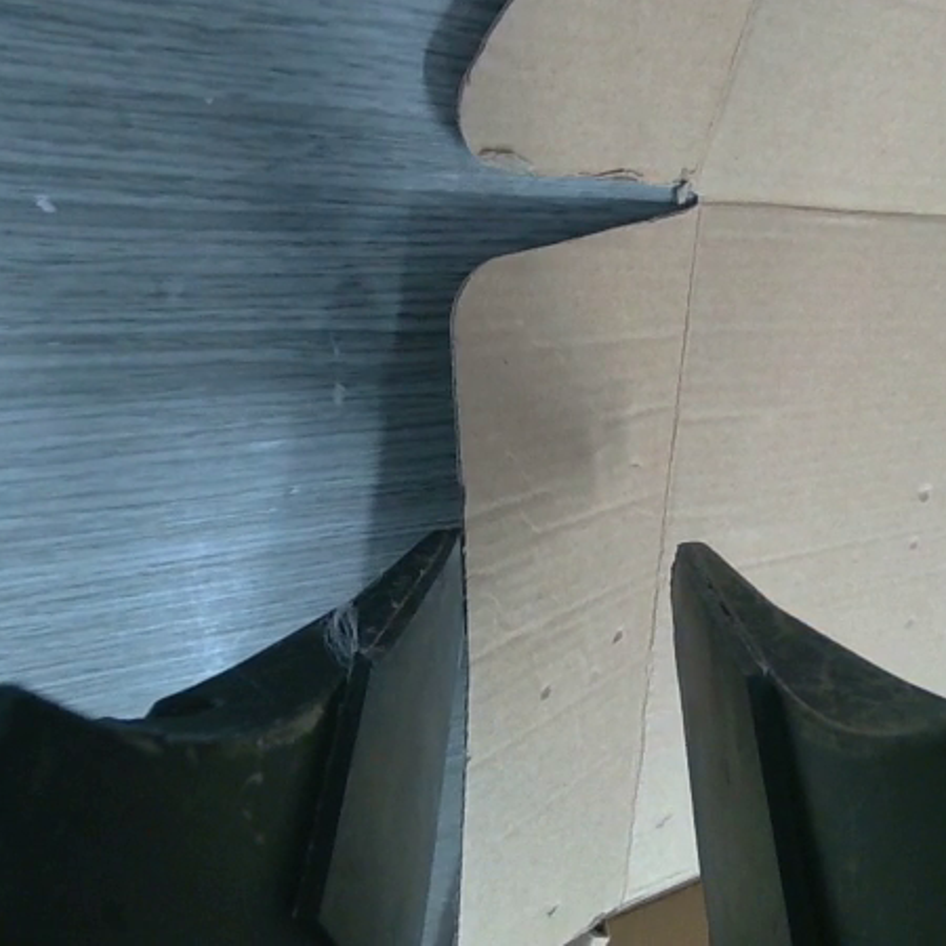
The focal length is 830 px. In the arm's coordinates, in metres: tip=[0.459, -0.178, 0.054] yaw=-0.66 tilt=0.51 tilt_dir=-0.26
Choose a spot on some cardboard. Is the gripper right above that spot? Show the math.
Cardboard: pixel (923, 358)
Where the gripper would land: (504, 458)
Offset right in the image ≈ 0.117 m
Offset up in the image ≈ -0.009 m (as if seen from straight overhead; perspective puts the point's pixel above the landing spot)
Image right, in the arm's axes = (cos(yaw), sin(yaw)) = (cos(-0.66), sin(-0.66)) = (0.790, -0.613)
Image up, in the arm's axes = (-sin(yaw), cos(yaw)) = (0.613, 0.790)
Move = offset right × image right + offset up × image up = 0.117 × (0.790, -0.613) + (-0.009) × (0.613, 0.790) = (0.087, -0.079) m
Goal = tip + move = (0.459, -0.178) + (0.087, -0.079) = (0.546, -0.257) m
Length of the move = √(0.087² + (-0.079)²) = 0.118 m
Lined up (within 0.02 m)? 0.118 ≥ 0.02, so no
